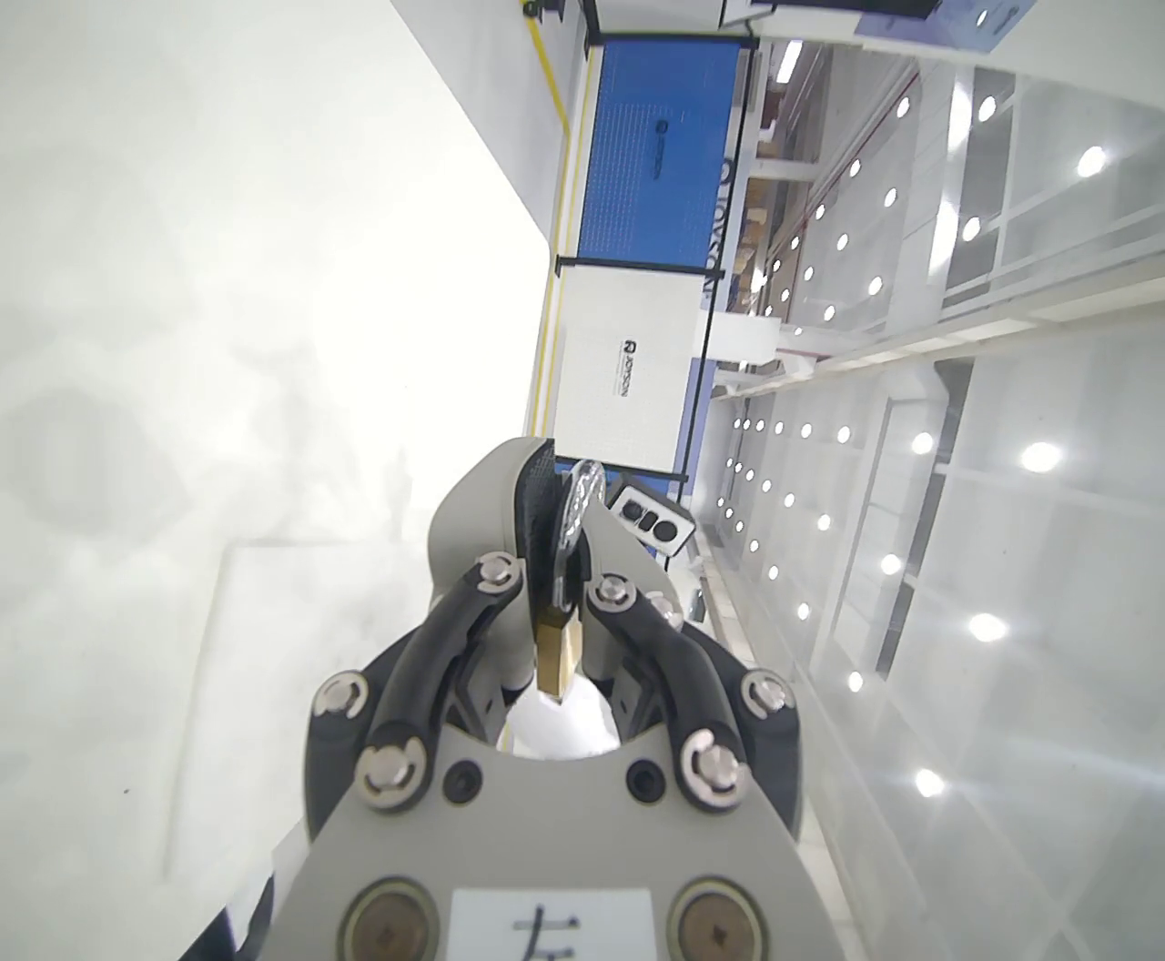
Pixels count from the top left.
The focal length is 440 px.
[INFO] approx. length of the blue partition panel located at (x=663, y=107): 1521 millimeters
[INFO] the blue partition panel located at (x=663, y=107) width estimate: 912 millimeters
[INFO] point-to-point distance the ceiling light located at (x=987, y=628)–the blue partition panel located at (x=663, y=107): 4421 millimeters
